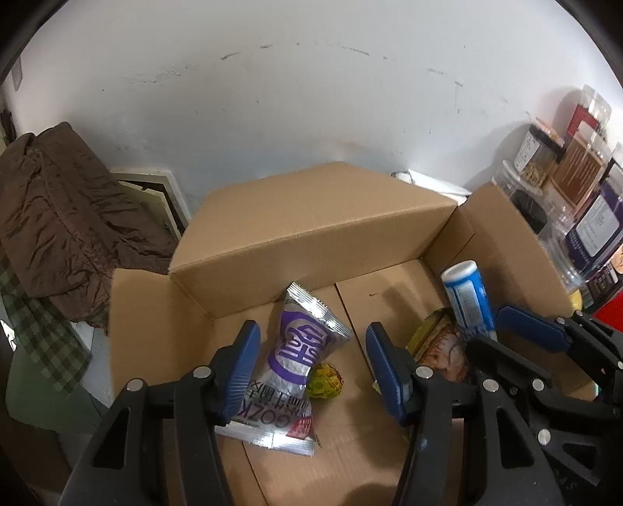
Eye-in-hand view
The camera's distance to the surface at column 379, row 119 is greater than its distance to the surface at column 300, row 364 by 6 inches.
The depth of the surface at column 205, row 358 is 6 inches.
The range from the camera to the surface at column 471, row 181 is 12 inches.
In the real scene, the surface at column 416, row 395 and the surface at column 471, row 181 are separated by 15 inches, point to point.
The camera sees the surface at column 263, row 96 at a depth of 12 inches.
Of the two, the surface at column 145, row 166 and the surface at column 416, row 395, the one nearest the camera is the surface at column 416, row 395.
